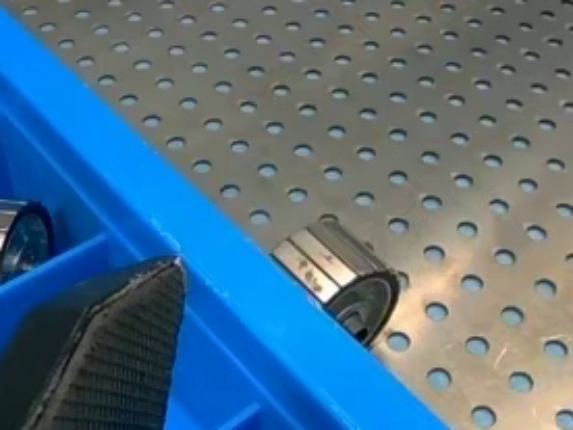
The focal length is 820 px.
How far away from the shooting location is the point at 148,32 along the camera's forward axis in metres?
0.343

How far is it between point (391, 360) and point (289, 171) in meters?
0.080

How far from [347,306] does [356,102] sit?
12.8 cm

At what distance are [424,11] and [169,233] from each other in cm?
23.5

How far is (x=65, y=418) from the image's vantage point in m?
0.074

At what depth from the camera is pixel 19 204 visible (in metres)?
0.197

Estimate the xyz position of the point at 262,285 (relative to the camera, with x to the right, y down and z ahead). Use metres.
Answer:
(-0.004, 0.013, 0.153)

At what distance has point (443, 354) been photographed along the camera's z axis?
9.09 inches

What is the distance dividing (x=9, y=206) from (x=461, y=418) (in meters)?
0.126

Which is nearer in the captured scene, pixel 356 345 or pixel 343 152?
pixel 356 345

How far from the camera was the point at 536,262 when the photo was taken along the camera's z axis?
0.253 m

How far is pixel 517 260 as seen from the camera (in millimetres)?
254

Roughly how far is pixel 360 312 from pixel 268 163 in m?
0.092

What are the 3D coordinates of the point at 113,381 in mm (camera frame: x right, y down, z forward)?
(-17, 16, 85)

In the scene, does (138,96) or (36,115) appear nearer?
(36,115)

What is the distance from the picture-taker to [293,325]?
14.6 centimetres

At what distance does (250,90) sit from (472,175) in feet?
0.301

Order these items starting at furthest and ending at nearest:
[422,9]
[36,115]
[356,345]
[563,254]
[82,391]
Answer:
[422,9], [563,254], [36,115], [356,345], [82,391]

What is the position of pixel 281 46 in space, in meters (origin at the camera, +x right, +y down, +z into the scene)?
(-0.002, -0.070, 0.337)

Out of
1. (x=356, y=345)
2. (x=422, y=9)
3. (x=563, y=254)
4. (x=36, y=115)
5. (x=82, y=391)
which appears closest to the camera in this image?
(x=82, y=391)

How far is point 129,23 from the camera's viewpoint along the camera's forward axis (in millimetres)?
345

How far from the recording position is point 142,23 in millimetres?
346

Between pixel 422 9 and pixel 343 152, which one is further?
pixel 422 9
